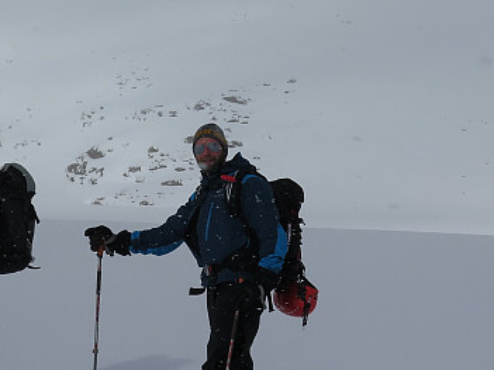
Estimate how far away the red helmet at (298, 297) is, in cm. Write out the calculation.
Endpoints: (272, 298), (318, 298)
Physical size ≈ 28.8 cm
Size in pixels = 318 − 272 = 46 px
Focal length ≈ 830 px
Depth = focal length × physical size ÷ size in pixels = 830 × 28.8 ÷ 46 = 519.7 cm
